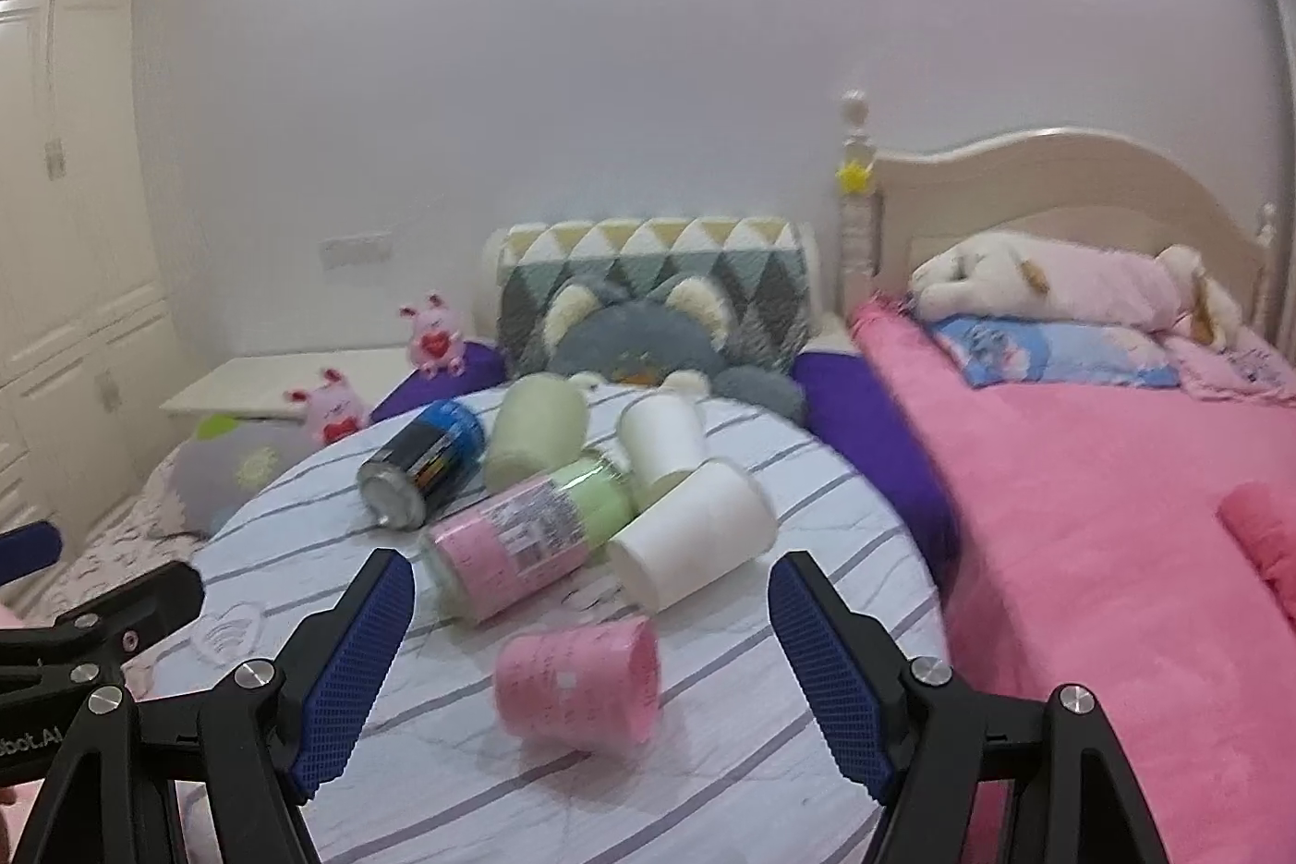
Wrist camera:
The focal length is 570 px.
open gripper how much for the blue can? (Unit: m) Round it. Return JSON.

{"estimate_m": 0.07}

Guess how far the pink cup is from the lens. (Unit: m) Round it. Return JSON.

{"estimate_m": 0.22}

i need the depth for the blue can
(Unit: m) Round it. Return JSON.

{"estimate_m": 0.42}

